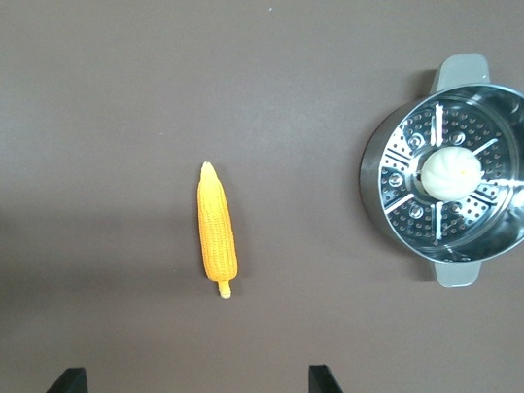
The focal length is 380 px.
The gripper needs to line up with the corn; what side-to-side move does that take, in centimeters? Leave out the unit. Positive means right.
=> +0.3
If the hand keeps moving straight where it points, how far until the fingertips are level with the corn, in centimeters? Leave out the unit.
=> 39.6
